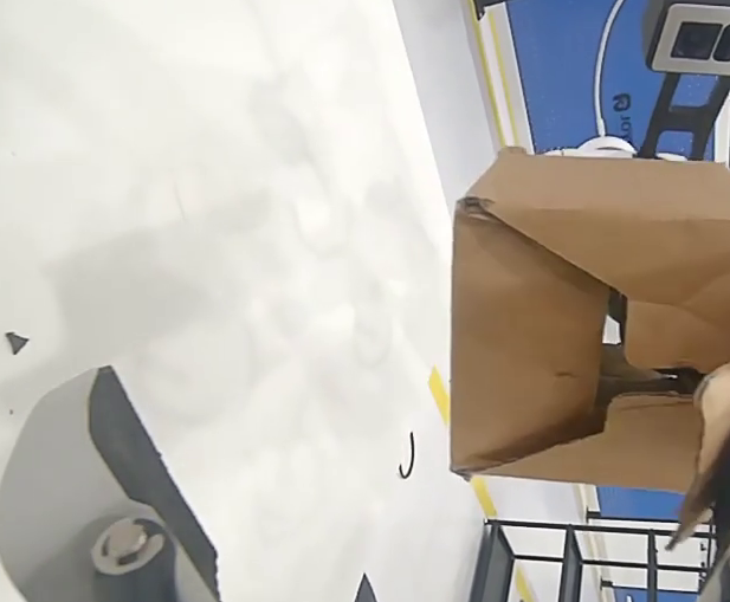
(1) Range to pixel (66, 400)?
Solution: Roughly 9.7 cm
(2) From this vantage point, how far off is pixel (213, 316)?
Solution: Roughly 30.9 cm
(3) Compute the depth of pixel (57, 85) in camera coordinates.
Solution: Roughly 24.6 cm
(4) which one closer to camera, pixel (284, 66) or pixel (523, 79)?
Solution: Pixel (284, 66)
